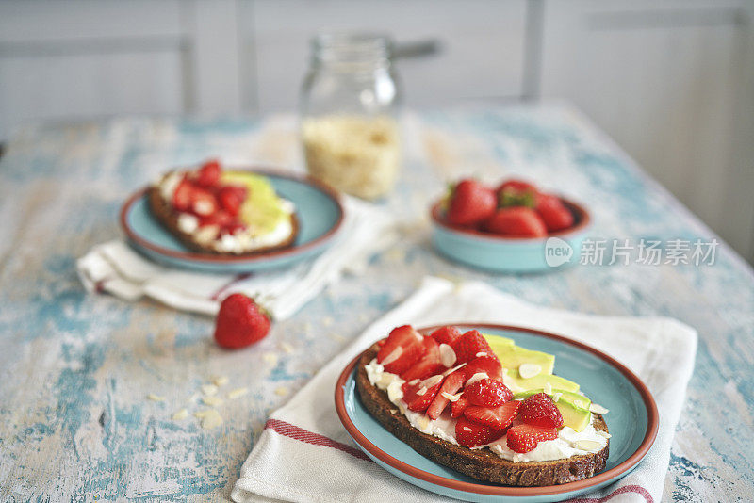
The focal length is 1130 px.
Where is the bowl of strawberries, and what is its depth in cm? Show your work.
Location: (508, 227)
Opposite edges: (433, 219), (585, 231)
Apparent size = sqrt((585 - 433)**2 + (231 - 219)**2) = 152 px
Physical size ~ 12.9 cm
Distance from the camera = focal length * physical size / apparent size = 1130 * 12.9 / 152 = 95.9 cm
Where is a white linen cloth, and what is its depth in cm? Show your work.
Location: (263, 286)
Opposite edges: (88, 289), (393, 241)
Apparent size = sqrt((393 - 88)**2 + (289 - 241)**2) = 309 px
Physical size ~ 25.4 cm
Distance from the camera = focal length * physical size / apparent size = 1130 * 25.4 / 309 = 92.9 cm
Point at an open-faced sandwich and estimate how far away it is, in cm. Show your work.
Location: (483, 406)
Opposite edges: (360, 361), (607, 453)
Apparent size = sqrt((607 - 360)**2 + (453 - 361)**2) = 264 px
Physical size ~ 16.5 cm
Distance from the camera = focal length * physical size / apparent size = 1130 * 16.5 / 264 = 70.6 cm
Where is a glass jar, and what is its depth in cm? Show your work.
Location: (352, 114)
Opposite edges: (346, 33), (357, 195)
Apparent size = sqrt((357 - 346)**2 + (195 - 33)**2) = 162 px
Physical size ~ 15.8 cm
Distance from the camera = focal length * physical size / apparent size = 1130 * 15.8 / 162 = 110.2 cm
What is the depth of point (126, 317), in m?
0.886
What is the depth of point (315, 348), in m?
0.846
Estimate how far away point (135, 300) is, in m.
0.911
